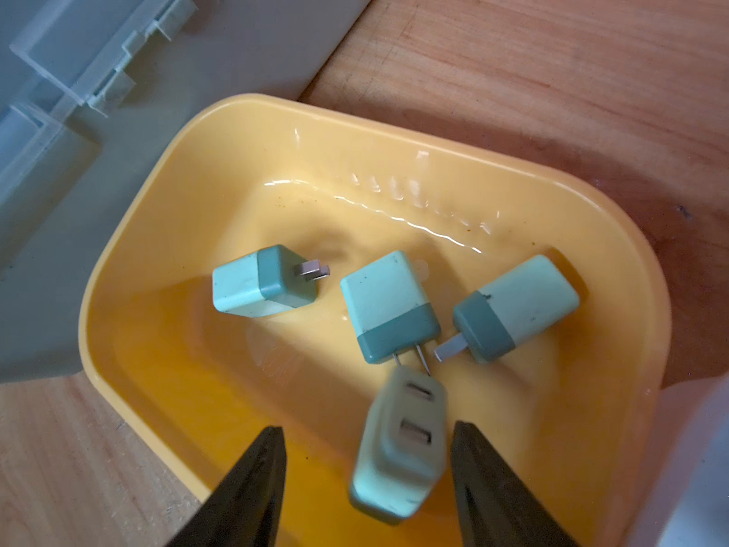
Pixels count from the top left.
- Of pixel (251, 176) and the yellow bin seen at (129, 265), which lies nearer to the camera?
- That would be the yellow bin seen at (129, 265).
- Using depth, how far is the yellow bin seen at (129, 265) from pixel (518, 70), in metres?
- 0.271 metres or so.
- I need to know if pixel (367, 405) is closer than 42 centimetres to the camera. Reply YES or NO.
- YES
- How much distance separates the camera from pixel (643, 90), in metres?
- I'd estimate 0.176 metres.
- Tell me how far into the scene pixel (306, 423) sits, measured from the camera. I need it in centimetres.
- Estimated at 18.0 centimetres.
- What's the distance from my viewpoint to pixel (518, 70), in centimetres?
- Its depth is about 20.2 centimetres.
